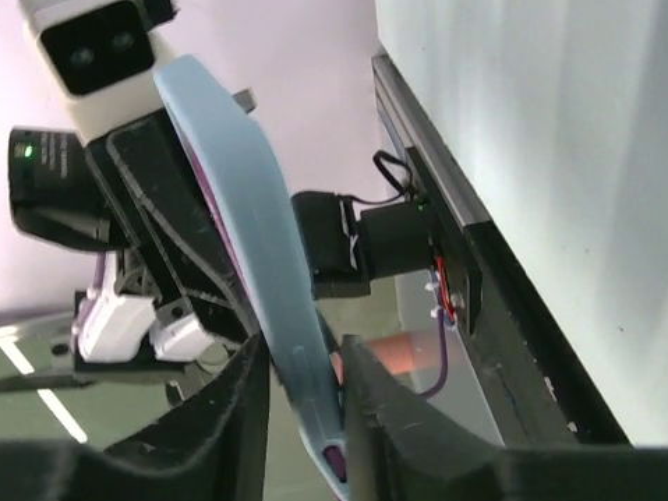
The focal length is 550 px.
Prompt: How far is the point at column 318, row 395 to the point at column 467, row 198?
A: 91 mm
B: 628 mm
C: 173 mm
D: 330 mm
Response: D

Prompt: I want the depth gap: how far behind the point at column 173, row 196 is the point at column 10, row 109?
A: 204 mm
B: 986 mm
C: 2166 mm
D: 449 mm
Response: D

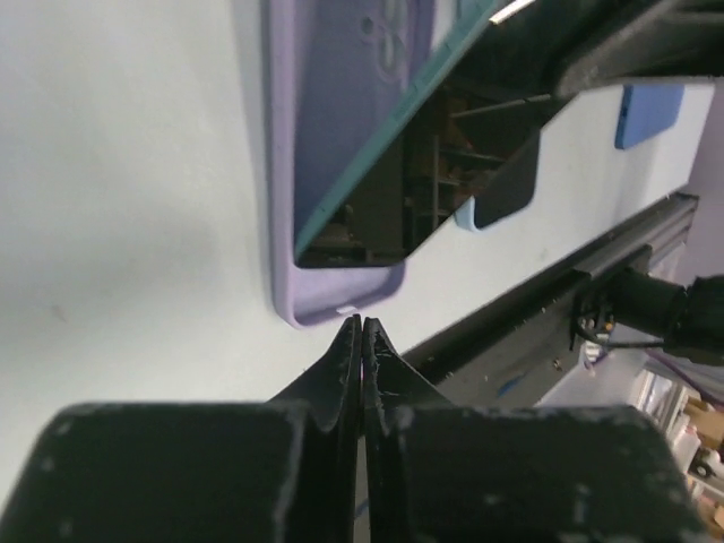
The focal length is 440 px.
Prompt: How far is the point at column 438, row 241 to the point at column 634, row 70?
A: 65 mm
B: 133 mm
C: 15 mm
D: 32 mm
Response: B

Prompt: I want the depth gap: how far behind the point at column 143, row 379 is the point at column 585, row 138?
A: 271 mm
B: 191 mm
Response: B

